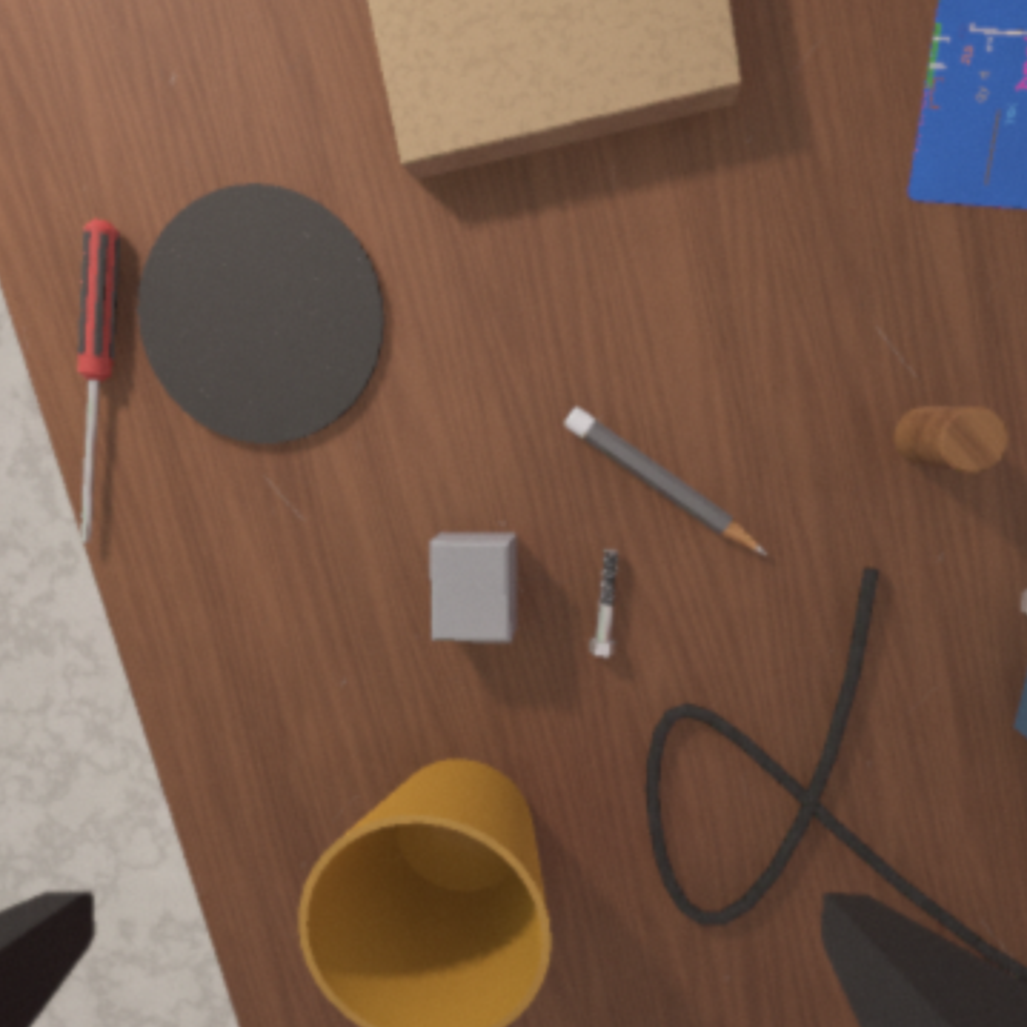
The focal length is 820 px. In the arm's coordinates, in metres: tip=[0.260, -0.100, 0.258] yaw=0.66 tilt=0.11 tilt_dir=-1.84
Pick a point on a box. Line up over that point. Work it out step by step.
Box: pixel (544, 70)
Spot straight below the gripper: (567, 554)
Offset right in the image ≈ -0.008 m
Offset up in the image ≈ 0.179 m
Image right, in the arm's axes = (cos(yaw), sin(yaw)) = (cos(0.66), sin(0.66)) = (0.790, 0.613)
Image up, in the arm's axes = (-sin(yaw), cos(yaw)) = (-0.613, 0.790)
Move = offset right × image right + offset up × image up = -0.008 × (0.790, 0.613) + 0.179 × (-0.613, 0.790) = (-0.116, 0.137) m
New position = tip + move = (0.260, -0.100) + (-0.116, 0.137) = (0.144, 0.037) m
Distance to move = √((-0.116)² + 0.137²) = 0.180 m
Lined up before moving (within 0.02 m)? 0.180 ≥ 0.02, so no
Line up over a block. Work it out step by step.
Block: pixel (473, 587)
Spot straight below the gripper: (567, 554)
Offset right in the image ≈ -0.036 m
Offset up in the image ≈ -0.010 m
Image right, in the arm's axes = (cos(yaw), sin(yaw)) = (cos(0.66), sin(0.66)) = (0.790, 0.613)
Image up, in the arm's axes = (-sin(yaw), cos(yaw)) = (-0.613, 0.790)
Move = offset right × image right + offset up × image up = -0.036 × (0.790, 0.613) + (-0.010) × (-0.613, 0.790) = (-0.022, -0.030) m
New position = tip + move = (0.260, -0.100) + (-0.022, -0.030) = (0.238, -0.130) m
Distance to move = √((-0.022)² + (-0.030)²) = 0.037 m
Lined up before moving (within 0.02 m)? 0.037 ≥ 0.02, so no
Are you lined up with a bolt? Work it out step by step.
Bolt: pixel (605, 607)
Spot straight below the gripper: (567, 554)
Offset right in the image ≈ 0.016 m
Offset up in the image ≈ -0.021 m
Image right, in the arm's axes = (cos(yaw), sin(yaw)) = (cos(0.66), sin(0.66)) = (0.790, 0.613)
Image up, in the arm's axes = (-sin(yaw), cos(yaw)) = (-0.613, 0.790)
Move = offset right × image right + offset up × image up = 0.016 × (0.790, 0.613) + (-0.021) × (-0.613, 0.790) = (0.026, -0.007) m
New position = tip + move = (0.260, -0.100) + (0.026, -0.007) = (0.286, -0.107) m
Distance to move = √(0.026² + (-0.007)²) = 0.027 m
Lined up (within 0.02 m)? 0.027 ≥ 0.02, so no
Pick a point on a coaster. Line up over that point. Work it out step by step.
Coaster: pixel (261, 313)
Spot straight below the gripper: (567, 554)
Offset right in the image ≈ -0.124 m
Offset up in the image ≈ 0.098 m
Image right, in the arm's axes = (cos(yaw), sin(yaw)) = (cos(0.66), sin(0.66)) = (0.790, 0.613)
Image up, in the arm's axes = (-sin(yaw), cos(yaw)) = (-0.613, 0.790)
Move = offset right × image right + offset up × image up = -0.124 × (0.790, 0.613) + 0.098 × (-0.613, 0.790) = (-0.158, 0.001) m
New position = tip + move = (0.260, -0.100) + (-0.158, 0.001) = (0.102, -0.099) m
Distance to move = √((-0.158)² + 0.001²) = 0.158 m
Lined up before moving (within 0.02 m)? 0.158 ≥ 0.02, so no
